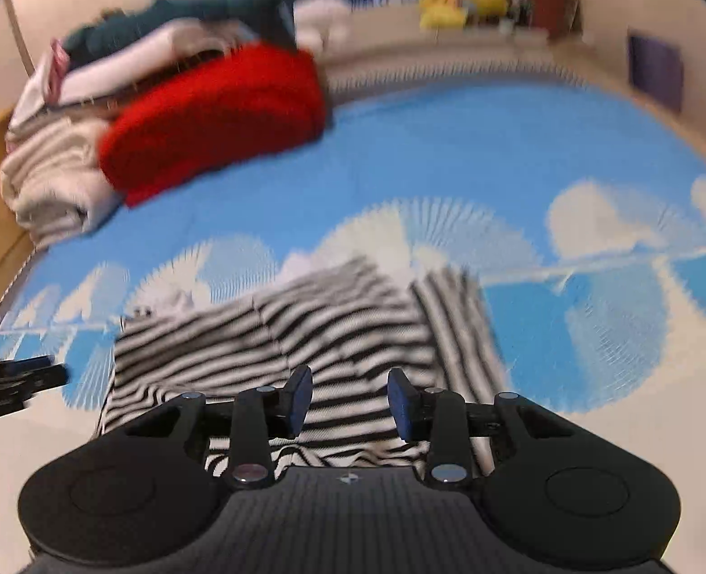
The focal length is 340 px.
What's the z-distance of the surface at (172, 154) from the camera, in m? Looks like 0.669 m.
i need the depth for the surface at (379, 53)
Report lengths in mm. I'd estimate 943 mm.
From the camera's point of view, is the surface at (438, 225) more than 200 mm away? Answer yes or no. Yes.
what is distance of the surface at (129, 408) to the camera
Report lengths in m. The depth is 0.305 m.
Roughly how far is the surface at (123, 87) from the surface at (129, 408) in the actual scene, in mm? I get 813 mm.
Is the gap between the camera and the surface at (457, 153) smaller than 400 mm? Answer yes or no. No.
